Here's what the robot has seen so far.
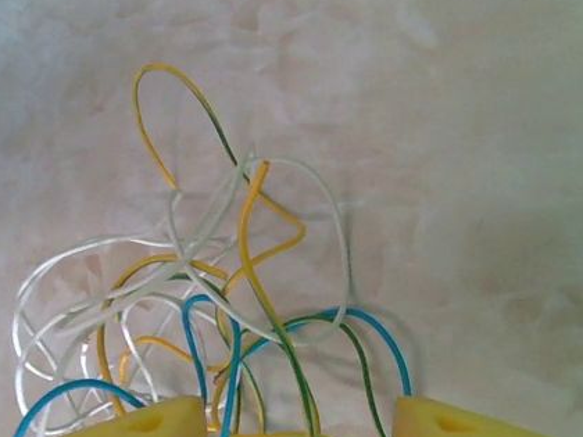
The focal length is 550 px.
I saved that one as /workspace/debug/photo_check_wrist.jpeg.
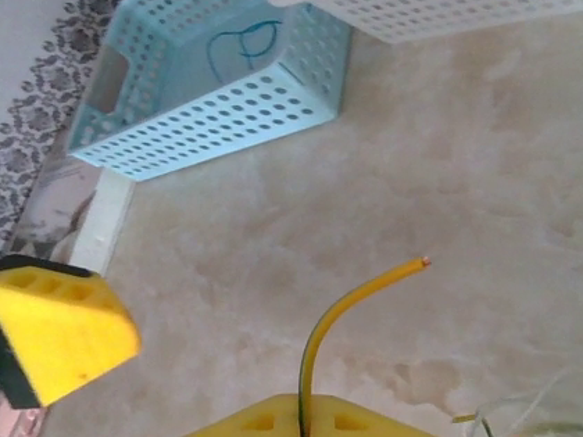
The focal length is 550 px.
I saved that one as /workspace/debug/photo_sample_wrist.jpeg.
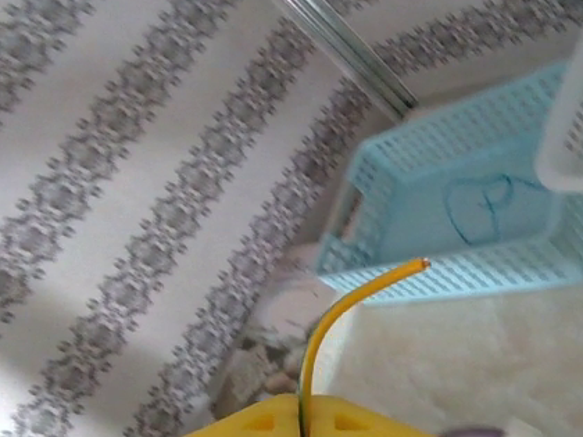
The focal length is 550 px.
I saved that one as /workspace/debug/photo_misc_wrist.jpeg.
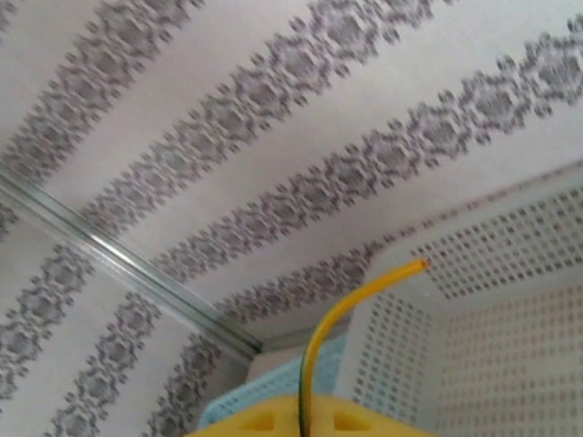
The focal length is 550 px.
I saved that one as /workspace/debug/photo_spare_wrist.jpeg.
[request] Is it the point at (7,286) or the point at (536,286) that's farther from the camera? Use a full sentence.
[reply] Checking the point at (7,286) against the point at (536,286), the farther from the camera turns out to be the point at (7,286).
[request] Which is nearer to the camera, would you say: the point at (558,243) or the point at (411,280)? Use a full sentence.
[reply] Weighing the point at (558,243) against the point at (411,280) for camera distance, the nearer is the point at (558,243).
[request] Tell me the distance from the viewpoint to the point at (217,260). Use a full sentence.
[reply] Looking through the camera, the point at (217,260) is about 83.0 cm away.
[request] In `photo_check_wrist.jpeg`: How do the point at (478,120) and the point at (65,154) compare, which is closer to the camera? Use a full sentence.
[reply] Checking the point at (478,120) against the point at (65,154), the one with less depth is the point at (478,120).
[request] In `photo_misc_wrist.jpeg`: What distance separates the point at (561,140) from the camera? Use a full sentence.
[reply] The point at (561,140) has a depth from the camera of 43.4 cm.
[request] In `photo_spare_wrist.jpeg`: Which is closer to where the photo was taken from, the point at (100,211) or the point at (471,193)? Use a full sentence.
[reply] When the point at (100,211) and the point at (471,193) are compared by distance to the camera, the closer is the point at (471,193).
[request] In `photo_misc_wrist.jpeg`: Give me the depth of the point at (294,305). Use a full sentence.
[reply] The picture puts the point at (294,305) at a depth of 70.1 cm.
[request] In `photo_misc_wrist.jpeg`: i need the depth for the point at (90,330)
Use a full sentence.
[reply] The z-distance from the camera to the point at (90,330) is 68.3 cm.
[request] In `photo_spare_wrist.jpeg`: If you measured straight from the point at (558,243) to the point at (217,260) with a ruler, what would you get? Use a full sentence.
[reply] The segment joining the point at (558,243) and the point at (217,260) has a length of 48.0 cm.
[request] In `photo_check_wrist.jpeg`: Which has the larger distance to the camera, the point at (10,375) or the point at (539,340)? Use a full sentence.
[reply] As for the point at (10,375) and the point at (539,340), the farther away is the point at (10,375).
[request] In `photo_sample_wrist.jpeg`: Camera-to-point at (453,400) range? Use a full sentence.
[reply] The picture puts the point at (453,400) at a depth of 28.2 cm.
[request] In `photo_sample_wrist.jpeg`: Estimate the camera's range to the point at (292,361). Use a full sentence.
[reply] Seen from the camera, the point at (292,361) lies at a depth of 36.1 cm.
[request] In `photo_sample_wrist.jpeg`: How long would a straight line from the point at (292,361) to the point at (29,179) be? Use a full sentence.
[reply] Measured point to point, the point at (292,361) and the point at (29,179) are 49.4 cm apart.
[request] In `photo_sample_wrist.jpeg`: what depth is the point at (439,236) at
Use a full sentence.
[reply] The distance from the camera to the point at (439,236) is 32.8 cm.
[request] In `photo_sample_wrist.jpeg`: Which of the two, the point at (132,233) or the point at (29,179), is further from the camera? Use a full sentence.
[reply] Out of the point at (132,233) and the point at (29,179), the one further from the camera is the point at (29,179).
